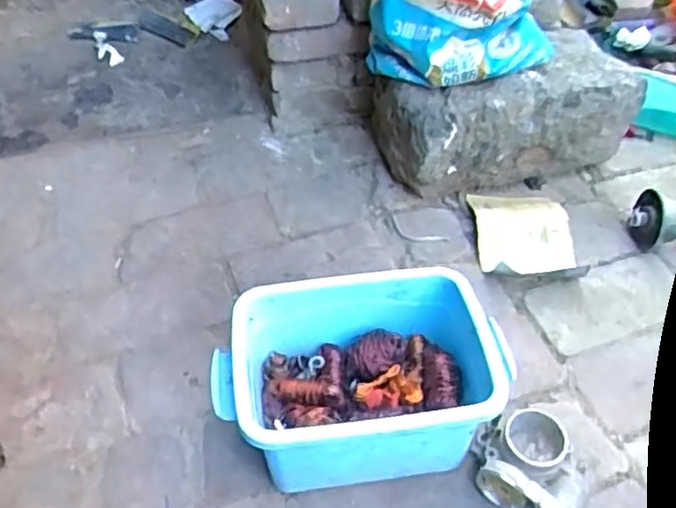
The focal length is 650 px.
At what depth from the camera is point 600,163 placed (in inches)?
40.46

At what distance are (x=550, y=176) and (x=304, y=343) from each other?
19.64 inches

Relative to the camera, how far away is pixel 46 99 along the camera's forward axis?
1.149 m

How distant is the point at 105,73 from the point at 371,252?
25.77 inches

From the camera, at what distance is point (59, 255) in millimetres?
953

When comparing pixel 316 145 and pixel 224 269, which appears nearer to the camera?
pixel 224 269

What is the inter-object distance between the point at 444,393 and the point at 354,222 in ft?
1.192

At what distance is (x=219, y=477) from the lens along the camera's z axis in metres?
0.728

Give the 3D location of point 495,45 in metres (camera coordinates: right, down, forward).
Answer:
(0.212, -0.281, 0.875)

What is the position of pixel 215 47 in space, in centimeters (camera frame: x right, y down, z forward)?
(-23.8, -40.2, 126.2)

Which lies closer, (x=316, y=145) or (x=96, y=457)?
(x=96, y=457)

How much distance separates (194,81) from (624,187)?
0.769 metres

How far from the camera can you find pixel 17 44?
1.263 m

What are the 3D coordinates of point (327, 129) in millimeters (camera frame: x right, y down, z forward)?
(-17, -215, 1123)

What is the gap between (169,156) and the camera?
3.613 ft

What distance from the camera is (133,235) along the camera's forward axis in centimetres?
96.7

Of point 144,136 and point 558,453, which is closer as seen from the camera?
point 558,453

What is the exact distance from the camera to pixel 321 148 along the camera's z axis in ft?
3.537

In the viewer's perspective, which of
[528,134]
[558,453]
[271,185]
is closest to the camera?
[558,453]

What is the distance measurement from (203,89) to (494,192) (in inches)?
22.11

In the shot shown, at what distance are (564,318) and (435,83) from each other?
1.180 feet

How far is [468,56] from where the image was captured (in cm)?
86.1

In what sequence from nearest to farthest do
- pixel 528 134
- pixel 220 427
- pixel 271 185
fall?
pixel 220 427
pixel 528 134
pixel 271 185
